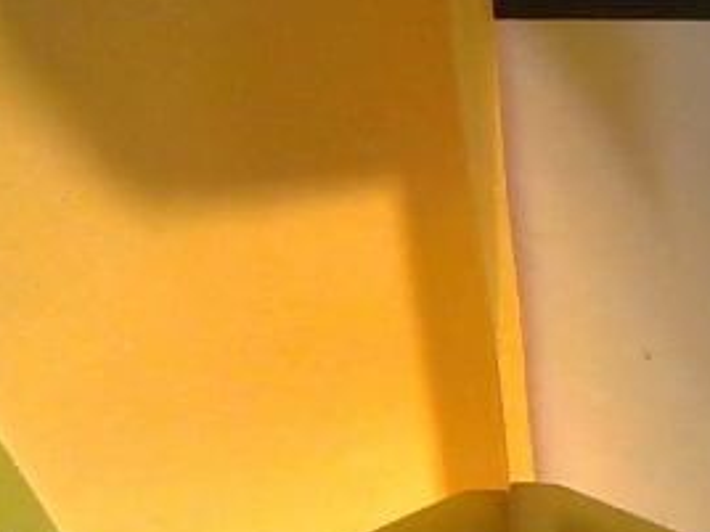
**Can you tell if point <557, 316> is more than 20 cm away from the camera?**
no

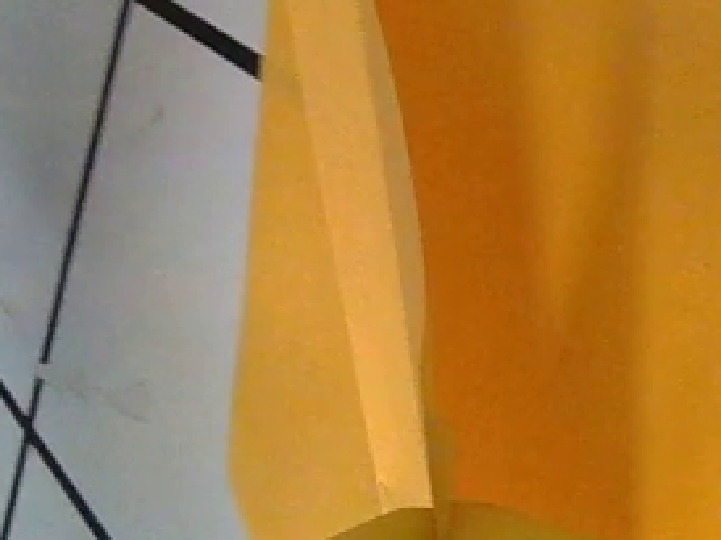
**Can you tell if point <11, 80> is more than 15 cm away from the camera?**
yes

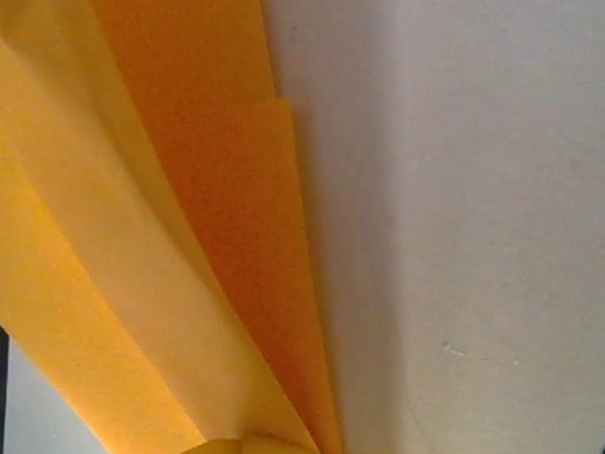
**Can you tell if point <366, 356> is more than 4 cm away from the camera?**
yes

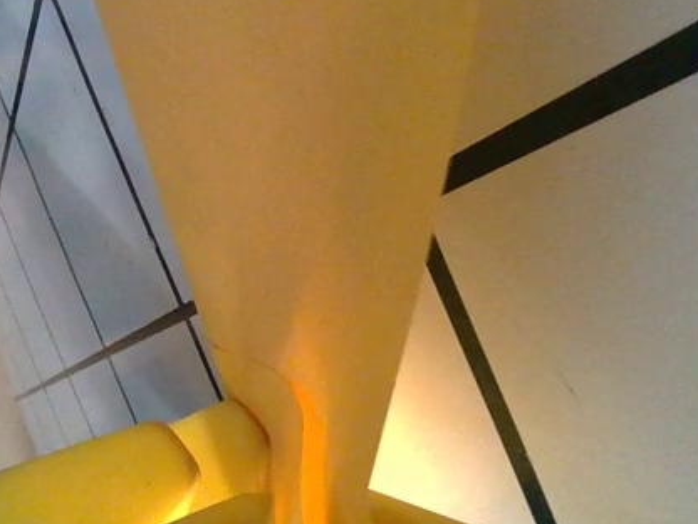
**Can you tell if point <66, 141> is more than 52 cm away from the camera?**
no

